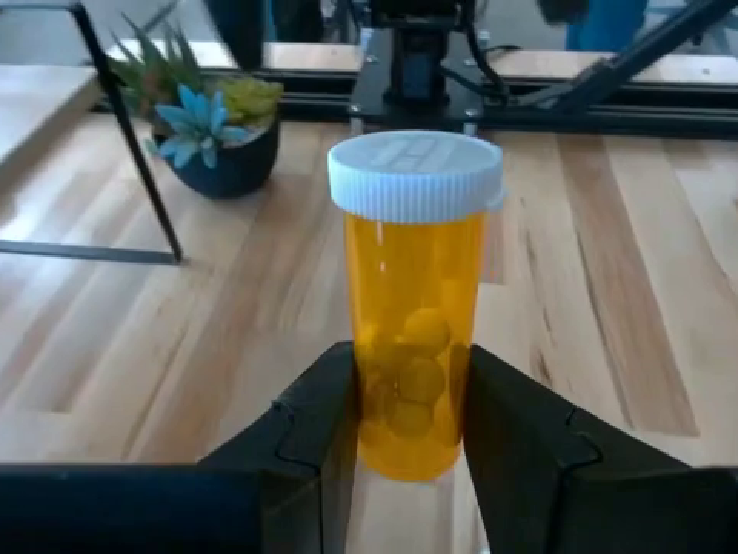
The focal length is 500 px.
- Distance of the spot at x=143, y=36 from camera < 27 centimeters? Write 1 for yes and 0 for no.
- 0
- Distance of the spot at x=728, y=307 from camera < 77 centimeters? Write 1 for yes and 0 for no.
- 1
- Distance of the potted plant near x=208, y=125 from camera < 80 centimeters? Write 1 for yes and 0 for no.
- 1
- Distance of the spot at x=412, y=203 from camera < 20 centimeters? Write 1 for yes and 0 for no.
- 1
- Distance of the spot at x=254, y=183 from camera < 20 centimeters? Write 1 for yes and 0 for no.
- 0
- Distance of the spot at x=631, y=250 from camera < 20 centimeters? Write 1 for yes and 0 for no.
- 0
